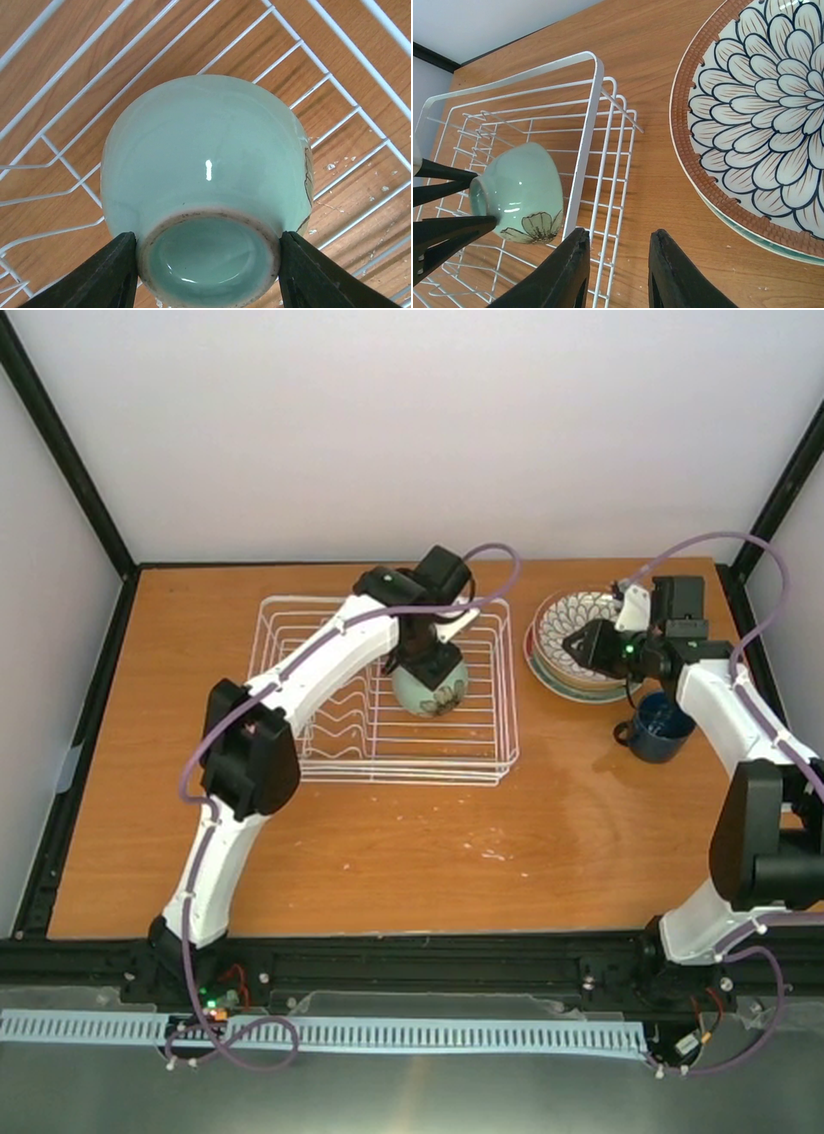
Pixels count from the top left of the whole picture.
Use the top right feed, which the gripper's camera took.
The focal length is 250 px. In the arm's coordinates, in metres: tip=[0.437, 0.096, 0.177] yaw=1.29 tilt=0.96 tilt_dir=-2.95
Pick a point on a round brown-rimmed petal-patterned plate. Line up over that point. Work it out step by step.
Round brown-rimmed petal-patterned plate: pixel (772, 109)
Where the gripper would land: (723, 238)
Gap right in the image ≈ 0.059 m
Gap up in the image ≈ 0.092 m
Image right, in the arm's axes = (cos(yaw), sin(yaw)) = (cos(1.29), sin(1.29)) = (0.277, 0.961)
Image up, in the arm's axes = (-sin(yaw), cos(yaw)) = (-0.961, 0.277)
Move = gap right × image right + gap up × image up = 0.059 × (0.277, 0.961) + 0.092 × (-0.961, 0.277) = (-0.072, 0.082) m
Goal = tip + move = (0.437, 0.096) + (-0.072, 0.082) = (0.365, 0.178) m
Distance to move = √((-0.072)² + 0.082²) = 0.109 m
Lined up to begin with (within 0.02 m)? 0.109 ≥ 0.02, so no
